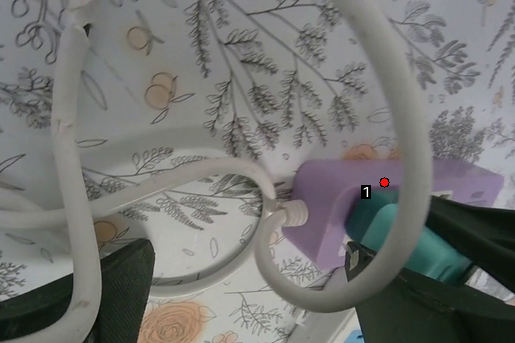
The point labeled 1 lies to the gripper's right.
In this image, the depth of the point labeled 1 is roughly 162 millimetres.
